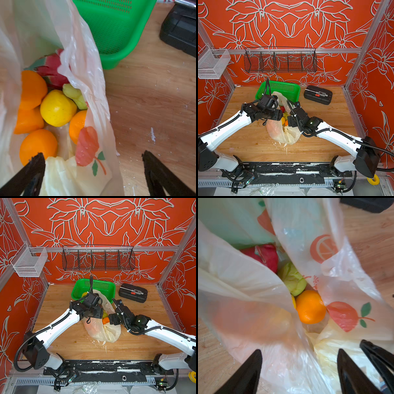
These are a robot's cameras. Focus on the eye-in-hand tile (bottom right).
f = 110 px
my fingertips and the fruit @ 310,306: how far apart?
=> Approx. 14.8 cm.
